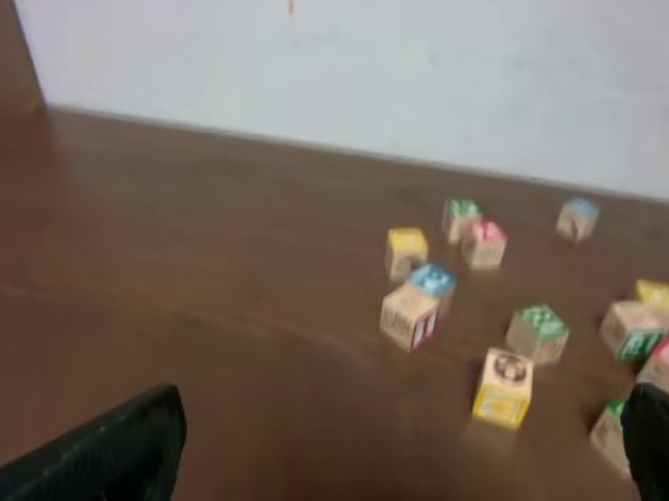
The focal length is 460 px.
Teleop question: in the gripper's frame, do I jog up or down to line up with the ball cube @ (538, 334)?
down

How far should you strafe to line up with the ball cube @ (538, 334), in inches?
right: 4 in

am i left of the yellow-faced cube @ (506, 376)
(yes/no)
yes

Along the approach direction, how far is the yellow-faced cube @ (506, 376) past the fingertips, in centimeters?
14 cm

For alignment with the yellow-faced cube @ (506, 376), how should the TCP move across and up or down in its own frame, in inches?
right: 3 in, down: 5 in

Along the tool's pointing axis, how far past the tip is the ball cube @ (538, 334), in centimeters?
18 cm

